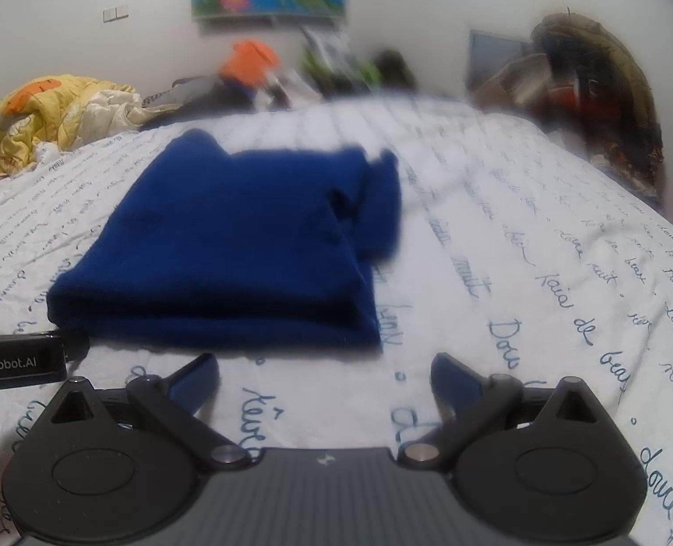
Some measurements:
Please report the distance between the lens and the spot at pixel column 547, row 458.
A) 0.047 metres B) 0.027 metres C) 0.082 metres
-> A) 0.047 metres
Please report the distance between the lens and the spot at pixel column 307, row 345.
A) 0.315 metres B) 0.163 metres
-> B) 0.163 metres
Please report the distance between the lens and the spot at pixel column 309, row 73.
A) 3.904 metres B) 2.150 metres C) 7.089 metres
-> B) 2.150 metres
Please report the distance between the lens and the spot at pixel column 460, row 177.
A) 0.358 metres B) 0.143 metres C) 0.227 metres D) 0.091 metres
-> A) 0.358 metres
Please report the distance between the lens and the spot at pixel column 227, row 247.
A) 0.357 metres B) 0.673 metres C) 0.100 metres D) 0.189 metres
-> D) 0.189 metres
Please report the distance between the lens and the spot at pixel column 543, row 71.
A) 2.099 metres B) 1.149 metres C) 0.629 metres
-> B) 1.149 metres
